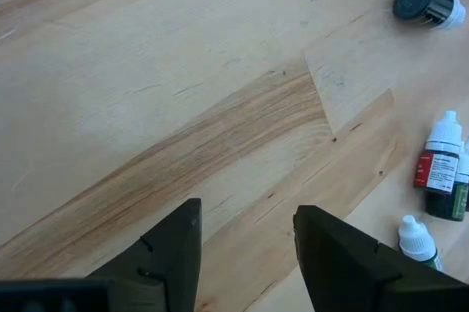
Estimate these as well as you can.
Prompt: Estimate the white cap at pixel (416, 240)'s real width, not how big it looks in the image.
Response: Looks like 1.7 cm.

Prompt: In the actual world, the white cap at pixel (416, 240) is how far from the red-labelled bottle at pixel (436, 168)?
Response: About 4.2 cm.

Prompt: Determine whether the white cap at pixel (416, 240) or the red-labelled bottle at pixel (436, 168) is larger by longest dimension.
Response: It's the red-labelled bottle.

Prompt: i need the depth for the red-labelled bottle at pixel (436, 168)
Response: That's 18.0 cm.

